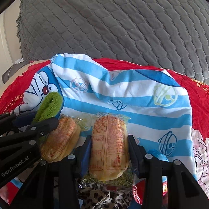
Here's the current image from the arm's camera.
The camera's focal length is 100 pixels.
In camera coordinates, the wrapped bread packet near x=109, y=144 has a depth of 0.089 m.
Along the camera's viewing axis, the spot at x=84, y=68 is 0.144 m out.
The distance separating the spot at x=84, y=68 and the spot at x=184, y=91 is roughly 0.149 m.
